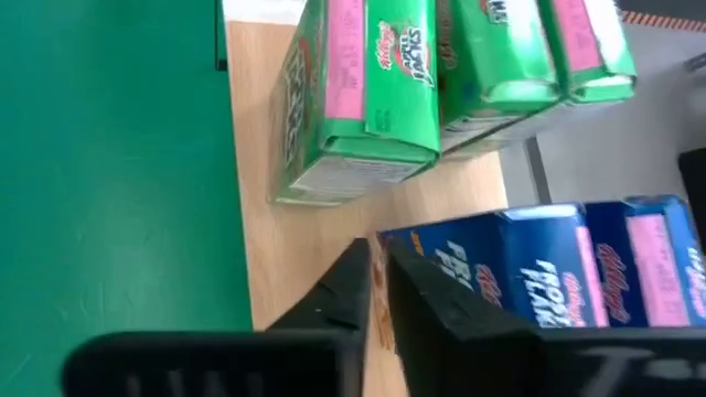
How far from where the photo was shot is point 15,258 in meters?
0.287

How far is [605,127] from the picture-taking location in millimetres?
1800

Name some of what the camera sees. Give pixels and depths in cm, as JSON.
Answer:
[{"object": "green table", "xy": [111, 167], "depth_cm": 32.1}, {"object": "light wood shelf", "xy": [281, 259], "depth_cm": 21.4}]

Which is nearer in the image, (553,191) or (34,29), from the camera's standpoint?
(34,29)

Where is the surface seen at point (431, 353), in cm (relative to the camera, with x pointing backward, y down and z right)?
(-6.5, 2.8, 1.5)

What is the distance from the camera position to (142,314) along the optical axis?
31.0 cm

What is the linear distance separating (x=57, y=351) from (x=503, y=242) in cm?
34.8

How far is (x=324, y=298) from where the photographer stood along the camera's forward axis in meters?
0.069

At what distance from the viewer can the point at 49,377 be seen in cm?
28.1

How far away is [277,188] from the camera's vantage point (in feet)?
0.641

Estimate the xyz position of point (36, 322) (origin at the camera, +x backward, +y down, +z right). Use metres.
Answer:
(-0.284, 0.100, -0.251)

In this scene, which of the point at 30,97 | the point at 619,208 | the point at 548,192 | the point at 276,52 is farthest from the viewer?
the point at 548,192

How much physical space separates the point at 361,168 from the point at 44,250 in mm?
309

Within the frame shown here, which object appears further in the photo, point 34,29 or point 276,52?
point 34,29

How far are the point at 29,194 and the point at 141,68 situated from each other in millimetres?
146

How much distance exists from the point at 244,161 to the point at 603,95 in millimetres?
186

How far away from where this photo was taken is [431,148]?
116 mm

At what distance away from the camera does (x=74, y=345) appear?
29.0 centimetres
